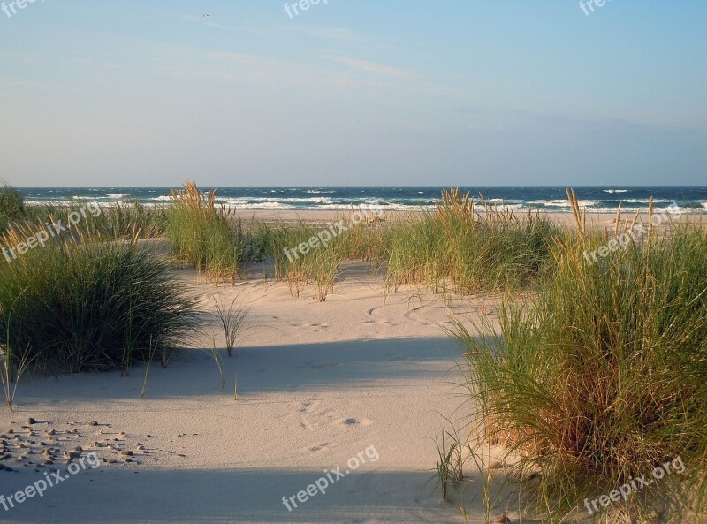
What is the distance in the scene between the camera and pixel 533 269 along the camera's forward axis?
25.4 feet

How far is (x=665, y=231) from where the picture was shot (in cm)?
388

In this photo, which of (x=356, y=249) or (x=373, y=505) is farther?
(x=356, y=249)

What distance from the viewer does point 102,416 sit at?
13.4 feet

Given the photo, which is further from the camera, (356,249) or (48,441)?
(356,249)

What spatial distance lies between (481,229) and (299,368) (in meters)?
3.94

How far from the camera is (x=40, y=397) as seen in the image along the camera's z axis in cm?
437

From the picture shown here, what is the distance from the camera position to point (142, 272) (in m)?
5.26

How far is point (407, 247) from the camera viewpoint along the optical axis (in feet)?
27.4

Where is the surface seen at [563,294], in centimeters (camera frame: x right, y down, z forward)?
(98, 15, 312)

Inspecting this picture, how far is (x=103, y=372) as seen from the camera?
4.87m

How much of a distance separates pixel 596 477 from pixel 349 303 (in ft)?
15.8

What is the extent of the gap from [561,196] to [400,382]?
162 feet

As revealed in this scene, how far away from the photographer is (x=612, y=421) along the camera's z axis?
2.87 metres

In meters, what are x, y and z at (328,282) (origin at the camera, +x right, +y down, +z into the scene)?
(-0.31, 0.25, 8.11)

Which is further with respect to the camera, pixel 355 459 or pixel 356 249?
pixel 356 249

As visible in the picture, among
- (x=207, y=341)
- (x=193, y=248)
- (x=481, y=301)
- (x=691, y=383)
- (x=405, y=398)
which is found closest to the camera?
(x=691, y=383)

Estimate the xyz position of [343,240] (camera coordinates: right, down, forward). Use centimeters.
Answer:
(-15, -32, 1008)

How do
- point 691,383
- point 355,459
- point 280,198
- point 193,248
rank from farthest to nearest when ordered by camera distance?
point 280,198 > point 193,248 > point 355,459 > point 691,383

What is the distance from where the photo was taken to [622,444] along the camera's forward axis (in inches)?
111

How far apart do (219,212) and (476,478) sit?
8200mm

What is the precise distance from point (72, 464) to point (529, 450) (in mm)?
2252

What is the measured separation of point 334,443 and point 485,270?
434 centimetres
